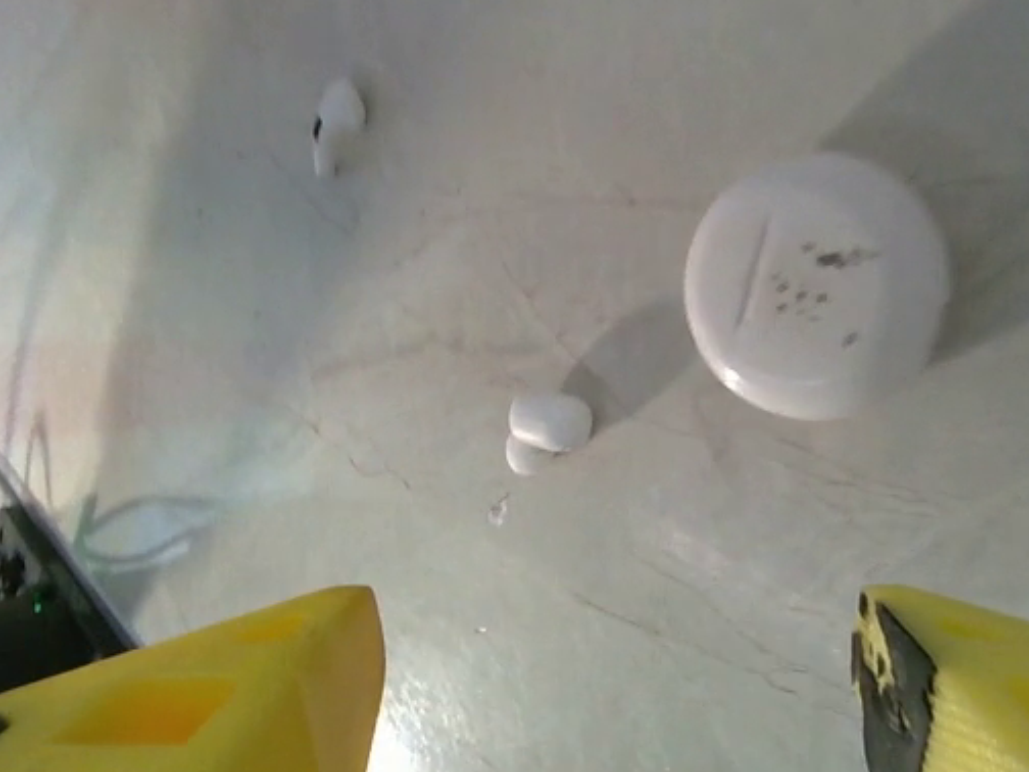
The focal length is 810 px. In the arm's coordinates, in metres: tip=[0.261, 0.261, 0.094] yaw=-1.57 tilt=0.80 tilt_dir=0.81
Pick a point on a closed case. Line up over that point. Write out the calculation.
Closed case: at (817, 286)
Where the gripper would land: (860, 520)
Error right in the image ≈ 0.002 m
Error up in the image ≈ 0.044 m
Image right, in the arm's axes = (cos(yaw), sin(yaw)) = (cos(-1.57), sin(-1.57)) = (0.001, -1.000)
Image up, in the arm's axes = (-sin(yaw), cos(yaw)) = (1.000, 0.001)
Move = error right × image right + error up × image up = 0.002 × (0.001, -1.000) + 0.044 × (1.000, 0.001) = (0.044, -0.002) m
Goal = tip + move = (0.261, 0.261) + (0.044, -0.002) = (0.305, 0.259) m
Length of the move = √(0.044² + (-0.002)²) = 0.044 m
Already lined up (within 0.02 m)? 0.044 ≥ 0.02, so no
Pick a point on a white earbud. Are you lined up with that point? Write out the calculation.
White earbud: at (548, 423)
Where the gripper would land: (860, 520)
Error right in the image ≈ -0.070 m
Error up in the image ≈ 0.018 m
Image right, in the arm's axes = (cos(yaw), sin(yaw)) = (cos(-1.57), sin(-1.57)) = (0.001, -1.000)
Image up, in the arm's axes = (-sin(yaw), cos(yaw)) = (1.000, 0.001)
Move = error right × image right + error up × image up = -0.070 × (0.001, -1.000) + 0.018 × (1.000, 0.001) = (0.018, 0.070) m
Goal = tip + move = (0.261, 0.261) + (0.018, 0.070) = (0.279, 0.331) m
Length of the move = √(0.018² + 0.070²) = 0.072 m
Lined up (within 0.02 m)? 0.072 ≥ 0.02, so no
